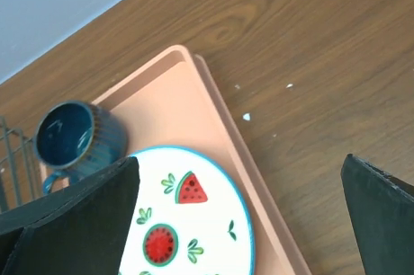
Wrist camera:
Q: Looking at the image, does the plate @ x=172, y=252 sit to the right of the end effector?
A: No.
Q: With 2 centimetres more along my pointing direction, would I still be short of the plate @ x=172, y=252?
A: Yes.
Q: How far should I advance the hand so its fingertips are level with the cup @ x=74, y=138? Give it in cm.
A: 15.7
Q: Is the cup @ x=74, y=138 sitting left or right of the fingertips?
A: left
